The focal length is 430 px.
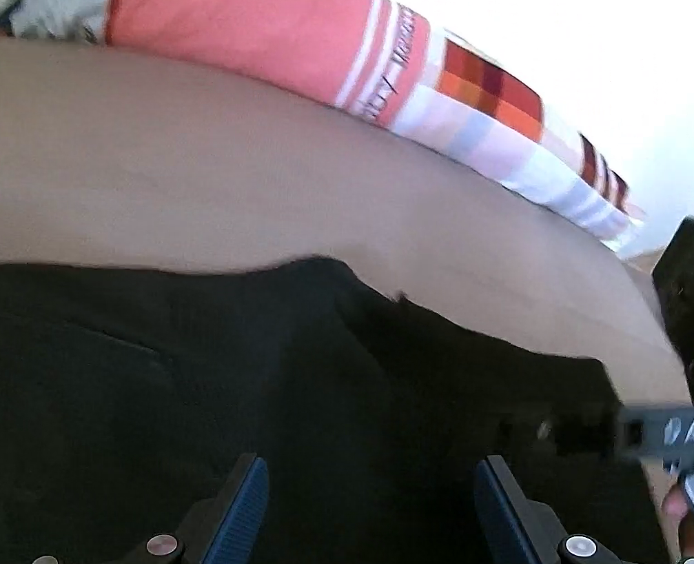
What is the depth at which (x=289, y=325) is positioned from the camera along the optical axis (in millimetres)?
222

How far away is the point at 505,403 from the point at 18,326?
280 millimetres

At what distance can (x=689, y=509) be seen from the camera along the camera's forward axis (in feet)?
0.434

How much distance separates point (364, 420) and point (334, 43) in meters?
0.403

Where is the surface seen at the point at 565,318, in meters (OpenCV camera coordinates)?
(0.235, 0.034, 0.415)

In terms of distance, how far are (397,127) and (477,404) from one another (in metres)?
0.376

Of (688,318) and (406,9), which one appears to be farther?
(406,9)

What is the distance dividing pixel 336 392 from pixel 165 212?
155 millimetres

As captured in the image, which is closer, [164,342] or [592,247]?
[164,342]

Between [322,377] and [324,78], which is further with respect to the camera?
[324,78]

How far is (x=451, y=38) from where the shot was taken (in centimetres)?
46.3

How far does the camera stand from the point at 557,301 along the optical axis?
433 millimetres

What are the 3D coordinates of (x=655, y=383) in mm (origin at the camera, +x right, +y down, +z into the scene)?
(411, 120, 446)

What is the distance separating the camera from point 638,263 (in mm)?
905

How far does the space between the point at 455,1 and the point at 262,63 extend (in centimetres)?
26.6

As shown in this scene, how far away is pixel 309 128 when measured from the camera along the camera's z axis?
422 mm

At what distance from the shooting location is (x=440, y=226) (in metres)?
0.406

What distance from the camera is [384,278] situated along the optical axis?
30.5 centimetres

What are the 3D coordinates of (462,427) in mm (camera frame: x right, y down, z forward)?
(67, 83, 228)

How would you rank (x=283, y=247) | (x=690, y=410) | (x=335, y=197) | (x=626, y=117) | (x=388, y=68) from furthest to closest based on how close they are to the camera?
1. (x=626, y=117)
2. (x=388, y=68)
3. (x=335, y=197)
4. (x=283, y=247)
5. (x=690, y=410)

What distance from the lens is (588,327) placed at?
0.436 metres

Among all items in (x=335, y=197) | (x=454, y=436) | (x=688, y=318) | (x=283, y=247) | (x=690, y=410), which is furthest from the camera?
(x=335, y=197)

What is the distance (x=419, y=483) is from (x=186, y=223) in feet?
0.663
